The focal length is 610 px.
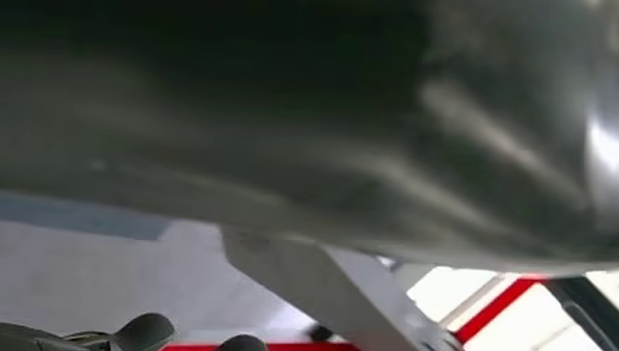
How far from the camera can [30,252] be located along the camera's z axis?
1666mm

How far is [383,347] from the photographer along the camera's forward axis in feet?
3.473

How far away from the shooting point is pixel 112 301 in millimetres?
2050

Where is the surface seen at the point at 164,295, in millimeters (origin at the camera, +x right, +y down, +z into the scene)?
(-552, 458, 2229)

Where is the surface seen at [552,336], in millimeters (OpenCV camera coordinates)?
(1264, 854, 3289)

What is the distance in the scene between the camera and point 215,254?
7.420 feet

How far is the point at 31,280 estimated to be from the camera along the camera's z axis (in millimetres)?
1739

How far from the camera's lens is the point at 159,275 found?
83.88 inches

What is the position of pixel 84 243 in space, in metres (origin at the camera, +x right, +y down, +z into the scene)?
(-0.692, 0.209, 1.782)

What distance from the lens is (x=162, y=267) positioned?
2.105 metres

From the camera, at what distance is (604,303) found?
3.164 meters

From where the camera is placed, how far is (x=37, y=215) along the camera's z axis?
1599 millimetres
